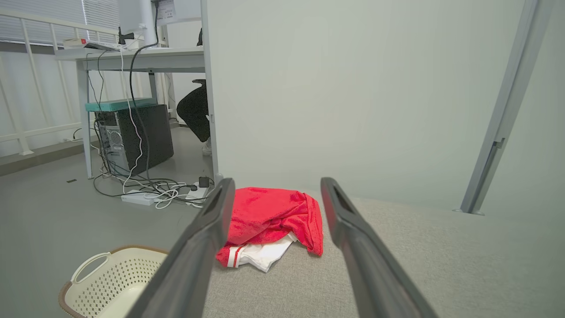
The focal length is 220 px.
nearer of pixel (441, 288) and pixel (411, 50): pixel (441, 288)
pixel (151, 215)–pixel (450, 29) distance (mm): 1412
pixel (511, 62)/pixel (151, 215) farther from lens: pixel (151, 215)
